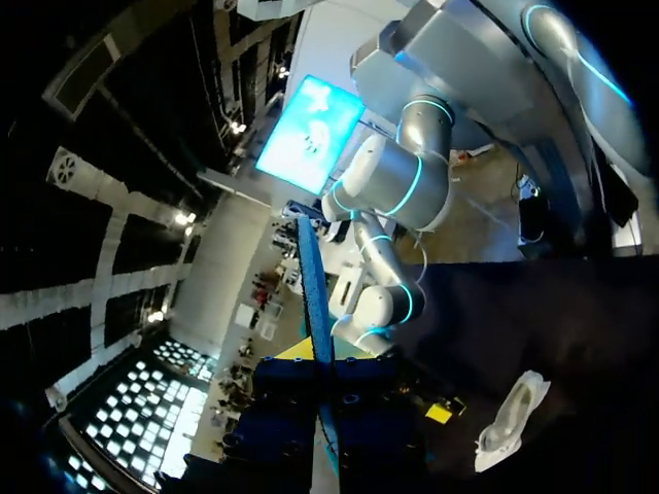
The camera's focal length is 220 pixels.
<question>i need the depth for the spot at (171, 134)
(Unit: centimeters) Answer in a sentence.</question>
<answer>Measured from the camera, the spot at (171, 134) is 377.7 centimeters away.</answer>
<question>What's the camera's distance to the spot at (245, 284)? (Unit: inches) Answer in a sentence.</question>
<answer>The camera is separated from the spot at (245, 284) by 300.1 inches.</answer>
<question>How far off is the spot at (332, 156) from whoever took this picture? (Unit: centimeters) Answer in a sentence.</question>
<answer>From the viewpoint of this photo, the spot at (332, 156) is 182.0 centimeters away.</answer>
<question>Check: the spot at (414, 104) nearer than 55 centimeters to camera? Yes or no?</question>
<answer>Yes.</answer>
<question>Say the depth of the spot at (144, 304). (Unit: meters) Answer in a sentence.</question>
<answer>Seen from the camera, the spot at (144, 304) lies at a depth of 5.622 meters.</answer>
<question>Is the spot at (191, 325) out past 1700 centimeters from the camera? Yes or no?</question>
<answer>No.</answer>
